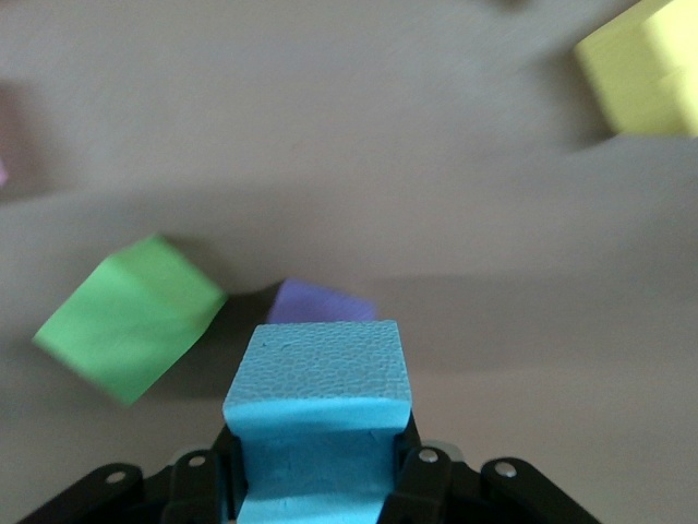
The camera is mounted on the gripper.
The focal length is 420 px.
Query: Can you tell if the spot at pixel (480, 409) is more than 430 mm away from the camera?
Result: no
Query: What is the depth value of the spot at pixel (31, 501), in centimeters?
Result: around 32.1 cm
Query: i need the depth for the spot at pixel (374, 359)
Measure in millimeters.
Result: around 150 mm
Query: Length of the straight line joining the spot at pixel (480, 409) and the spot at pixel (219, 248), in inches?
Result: around 8.4 in
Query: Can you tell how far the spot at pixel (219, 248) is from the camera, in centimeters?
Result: around 26.3 cm
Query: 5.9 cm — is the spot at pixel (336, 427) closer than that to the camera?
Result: no
